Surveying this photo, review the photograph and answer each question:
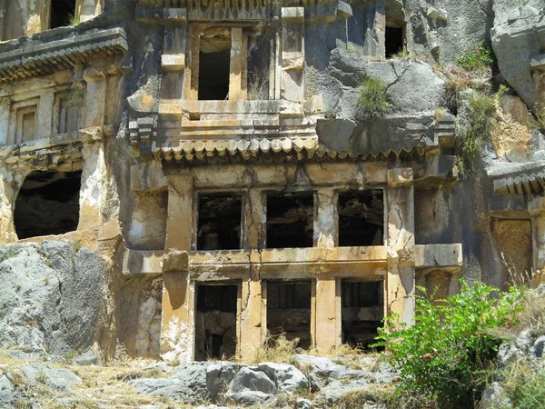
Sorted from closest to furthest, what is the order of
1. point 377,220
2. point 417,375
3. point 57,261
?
point 417,375 < point 57,261 < point 377,220

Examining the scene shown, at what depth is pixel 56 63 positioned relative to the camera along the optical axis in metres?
23.7

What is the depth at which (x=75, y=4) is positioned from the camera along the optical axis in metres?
24.9

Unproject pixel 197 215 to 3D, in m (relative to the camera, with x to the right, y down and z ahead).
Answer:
(-1.36, 0.21, 22.50)

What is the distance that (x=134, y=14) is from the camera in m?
23.4

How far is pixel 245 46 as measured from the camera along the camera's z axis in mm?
23297

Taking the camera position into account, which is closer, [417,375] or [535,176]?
[417,375]

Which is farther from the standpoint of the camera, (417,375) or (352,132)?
(352,132)

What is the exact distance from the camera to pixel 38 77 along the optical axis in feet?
79.2

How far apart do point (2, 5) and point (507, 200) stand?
11.2m

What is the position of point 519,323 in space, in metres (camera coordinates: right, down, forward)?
(3.10, 1.49, 15.57)

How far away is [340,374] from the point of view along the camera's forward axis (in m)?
18.0

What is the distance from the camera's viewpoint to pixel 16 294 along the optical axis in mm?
20203

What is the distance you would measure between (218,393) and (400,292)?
195 inches

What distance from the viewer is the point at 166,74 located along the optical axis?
23.0 metres

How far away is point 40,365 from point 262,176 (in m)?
6.35

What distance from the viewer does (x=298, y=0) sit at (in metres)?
23.1

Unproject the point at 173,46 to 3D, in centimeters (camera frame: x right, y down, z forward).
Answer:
(-186, -294, 2312)

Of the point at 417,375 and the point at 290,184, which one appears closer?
the point at 417,375

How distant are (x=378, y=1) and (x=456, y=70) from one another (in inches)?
84.9

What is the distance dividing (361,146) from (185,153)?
313 cm

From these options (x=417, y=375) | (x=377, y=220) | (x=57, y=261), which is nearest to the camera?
(x=417, y=375)

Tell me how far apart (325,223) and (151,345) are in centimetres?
378
